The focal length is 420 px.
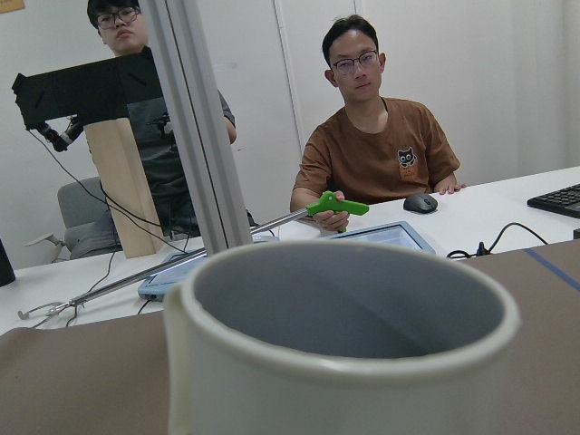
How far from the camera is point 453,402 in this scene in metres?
0.09

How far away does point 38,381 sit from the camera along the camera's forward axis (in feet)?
1.63

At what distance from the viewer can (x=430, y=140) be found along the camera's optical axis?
147.3cm

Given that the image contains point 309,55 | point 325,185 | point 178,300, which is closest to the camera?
point 178,300

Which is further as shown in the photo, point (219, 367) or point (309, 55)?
point (309, 55)

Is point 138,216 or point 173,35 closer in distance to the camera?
point 173,35

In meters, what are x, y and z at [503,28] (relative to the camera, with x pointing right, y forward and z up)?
(1.164, 2.292, 1.031)

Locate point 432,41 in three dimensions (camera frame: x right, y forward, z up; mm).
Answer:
(782, 2313, 967)

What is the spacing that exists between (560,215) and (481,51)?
1.73m

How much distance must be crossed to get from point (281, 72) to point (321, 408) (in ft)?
7.88

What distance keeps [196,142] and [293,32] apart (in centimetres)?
199.1

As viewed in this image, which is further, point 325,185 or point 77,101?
point 325,185

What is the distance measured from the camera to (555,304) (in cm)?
45.1

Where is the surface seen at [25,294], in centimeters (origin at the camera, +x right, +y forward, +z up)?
(-70.4, 110.9, -20.9)

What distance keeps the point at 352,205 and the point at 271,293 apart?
2.963ft

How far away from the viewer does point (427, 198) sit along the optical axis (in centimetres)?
113.6

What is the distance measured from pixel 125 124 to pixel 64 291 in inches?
18.87

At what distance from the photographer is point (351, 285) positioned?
0.16 metres

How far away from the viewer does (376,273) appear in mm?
152

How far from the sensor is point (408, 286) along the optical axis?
0.483 ft

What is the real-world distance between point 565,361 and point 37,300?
3.641ft

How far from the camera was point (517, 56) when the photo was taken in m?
2.30

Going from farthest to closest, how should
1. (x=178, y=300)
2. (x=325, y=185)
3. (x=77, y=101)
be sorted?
(x=325, y=185), (x=77, y=101), (x=178, y=300)
